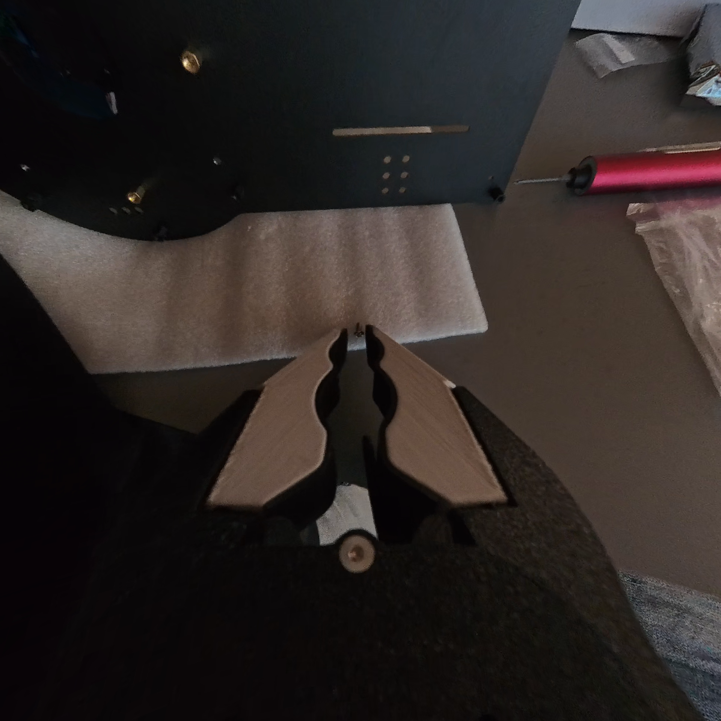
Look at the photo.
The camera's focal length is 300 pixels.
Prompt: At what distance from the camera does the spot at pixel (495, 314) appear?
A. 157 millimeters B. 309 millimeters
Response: A

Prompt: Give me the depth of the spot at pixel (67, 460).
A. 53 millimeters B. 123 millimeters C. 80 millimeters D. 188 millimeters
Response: B

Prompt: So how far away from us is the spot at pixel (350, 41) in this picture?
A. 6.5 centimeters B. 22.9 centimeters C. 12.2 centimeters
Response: C

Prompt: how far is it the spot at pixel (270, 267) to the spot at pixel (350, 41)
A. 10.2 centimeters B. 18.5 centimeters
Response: A

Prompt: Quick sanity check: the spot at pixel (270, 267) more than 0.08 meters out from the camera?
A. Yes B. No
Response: A

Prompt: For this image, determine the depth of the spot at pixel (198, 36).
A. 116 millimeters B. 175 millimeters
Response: A

